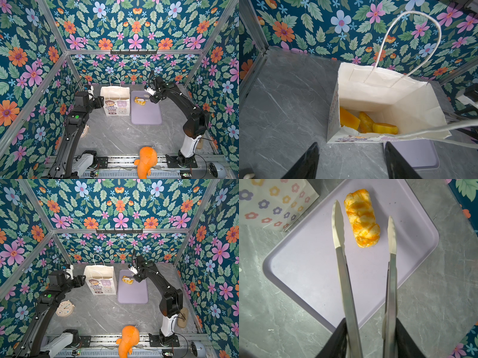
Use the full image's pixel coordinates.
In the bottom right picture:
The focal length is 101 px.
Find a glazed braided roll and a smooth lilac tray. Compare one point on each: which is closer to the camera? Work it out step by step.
Glazed braided roll: at (362, 218), depth ~ 20.7 cm
Smooth lilac tray: at (306, 265), depth ~ 23.8 cm
Compare the depths: 20.7 < 23.8
Closer: glazed braided roll
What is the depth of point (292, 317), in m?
0.249
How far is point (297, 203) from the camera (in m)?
0.188
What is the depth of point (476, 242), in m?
0.325
